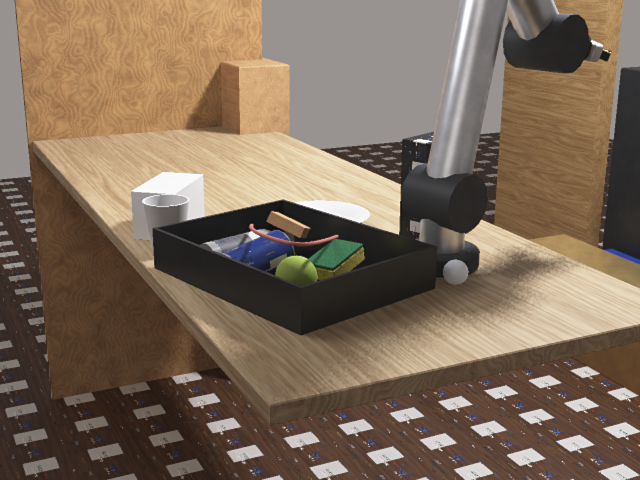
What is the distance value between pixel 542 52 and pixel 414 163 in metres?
0.30

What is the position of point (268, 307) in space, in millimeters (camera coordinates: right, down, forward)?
(-79, 103, 1392)

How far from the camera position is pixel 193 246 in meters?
1.52

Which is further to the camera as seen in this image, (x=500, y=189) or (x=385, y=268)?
(x=500, y=189)

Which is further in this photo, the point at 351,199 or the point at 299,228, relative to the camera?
the point at 351,199

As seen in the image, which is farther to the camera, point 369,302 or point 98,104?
point 98,104

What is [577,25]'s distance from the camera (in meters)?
1.61

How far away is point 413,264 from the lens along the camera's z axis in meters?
1.48

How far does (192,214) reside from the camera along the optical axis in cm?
184.9

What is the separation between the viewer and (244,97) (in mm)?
2785

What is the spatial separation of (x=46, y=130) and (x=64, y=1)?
37.9cm

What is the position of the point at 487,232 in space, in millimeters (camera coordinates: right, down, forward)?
(340, -15, 1847)

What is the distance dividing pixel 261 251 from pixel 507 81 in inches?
127.41

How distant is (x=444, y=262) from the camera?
1577 millimetres

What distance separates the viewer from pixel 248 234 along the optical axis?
63.58 inches

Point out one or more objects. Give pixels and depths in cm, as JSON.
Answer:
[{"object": "sponge", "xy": [337, 258], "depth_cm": 152.1}, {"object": "box", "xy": [288, 224], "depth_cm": 164.0}]

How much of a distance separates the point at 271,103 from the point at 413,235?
1.21 meters

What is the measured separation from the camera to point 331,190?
2.17 metres
